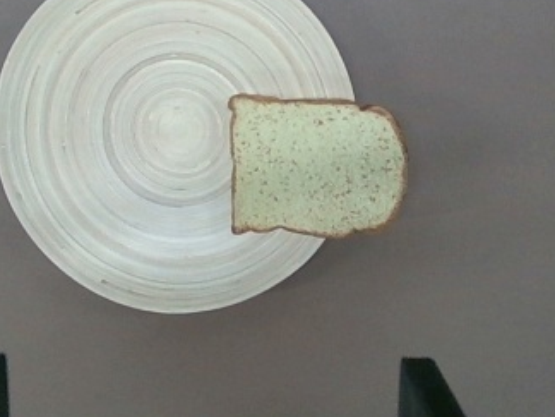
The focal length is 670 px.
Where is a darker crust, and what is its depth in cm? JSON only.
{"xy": [256, 98], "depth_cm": 54.7}
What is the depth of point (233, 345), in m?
0.602
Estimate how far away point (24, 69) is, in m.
0.543
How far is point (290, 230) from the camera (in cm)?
53.9
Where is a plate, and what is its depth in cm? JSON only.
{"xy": [119, 78], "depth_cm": 56.3}
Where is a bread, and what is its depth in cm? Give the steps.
Pixel: (317, 163)
Endpoints: (234, 163), (407, 170)
Size in the image = √((407 − 234)² + (170 − 163)²) = 173 px
Physical size ≈ 13.9 cm
Distance from the camera = focal length × physical size / size in the image = 670 × 13.9 / 173 = 53.8 cm
